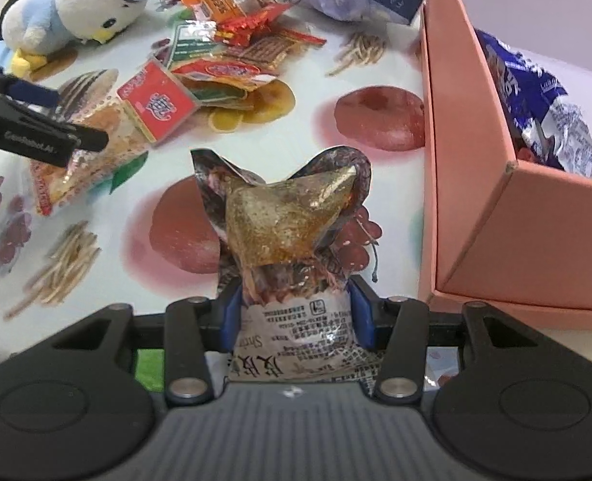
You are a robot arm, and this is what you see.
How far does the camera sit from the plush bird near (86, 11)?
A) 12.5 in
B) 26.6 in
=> A) 12.5 in
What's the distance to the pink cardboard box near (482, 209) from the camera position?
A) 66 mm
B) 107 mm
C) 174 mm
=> B) 107 mm
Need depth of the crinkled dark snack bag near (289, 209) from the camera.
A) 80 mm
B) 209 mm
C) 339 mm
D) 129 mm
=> D) 129 mm
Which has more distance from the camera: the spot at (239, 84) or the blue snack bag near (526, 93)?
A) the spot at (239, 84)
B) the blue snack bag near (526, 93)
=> A) the spot at (239, 84)
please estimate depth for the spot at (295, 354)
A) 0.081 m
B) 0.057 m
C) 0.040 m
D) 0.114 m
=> D) 0.114 m
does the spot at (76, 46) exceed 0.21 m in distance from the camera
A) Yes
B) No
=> A) Yes
